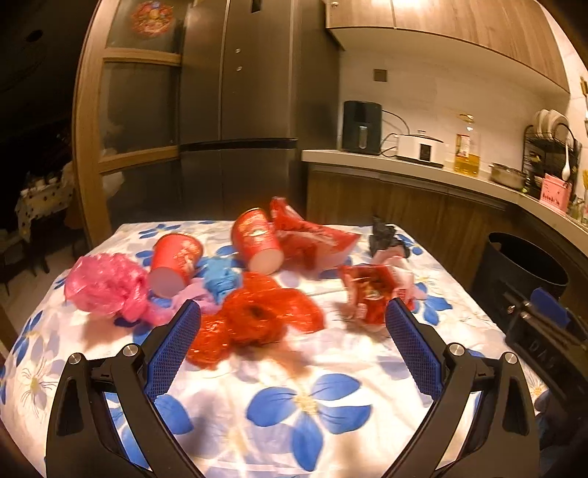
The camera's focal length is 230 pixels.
At which pixel can you see a red wrapper, and how far away, in cm? -> x=369, y=291, 22.7 cm
Give a pixel on the flower-print cloth-covered counter, and its distance along the optical axis in cm. -> x=312, y=368, 18.8 cm
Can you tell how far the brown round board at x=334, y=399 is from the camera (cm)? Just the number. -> Not visible
Where along the depth axis is pixel x=331, y=59, counting from the camera (cm)? Just the number. -> 100.5
